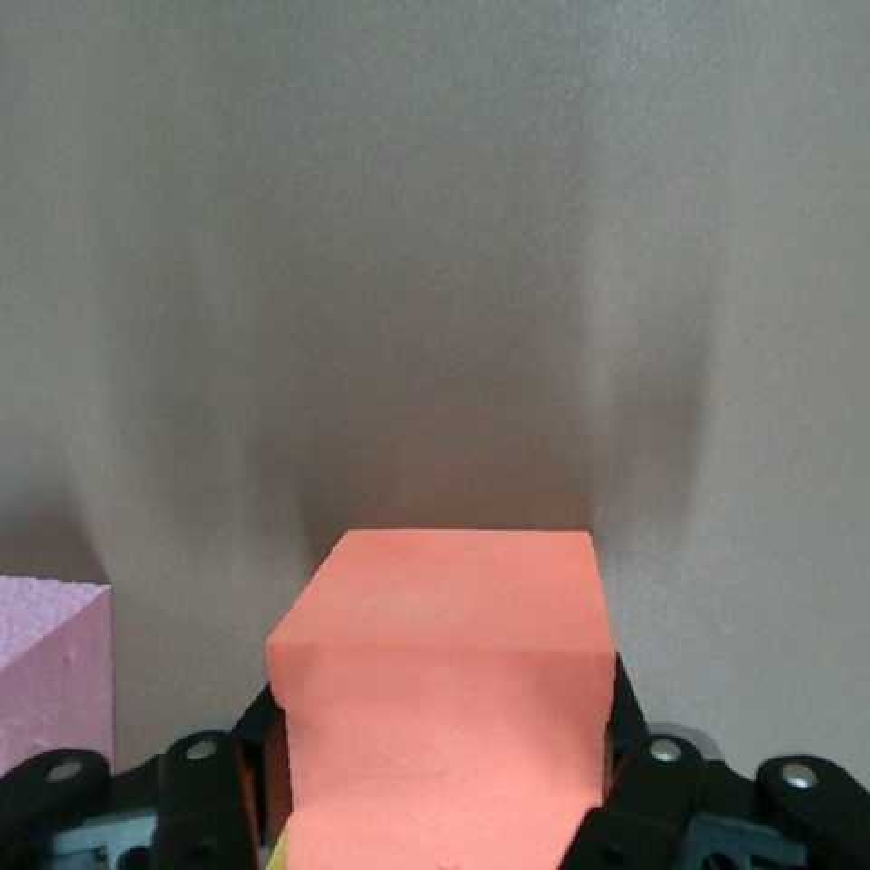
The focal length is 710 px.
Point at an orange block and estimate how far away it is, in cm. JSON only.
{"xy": [443, 660], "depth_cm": 12.3}
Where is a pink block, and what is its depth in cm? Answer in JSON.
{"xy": [11, 651], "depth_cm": 15.1}
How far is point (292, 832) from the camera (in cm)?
13.1
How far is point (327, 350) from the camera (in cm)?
16.9
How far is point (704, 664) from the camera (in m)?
0.184
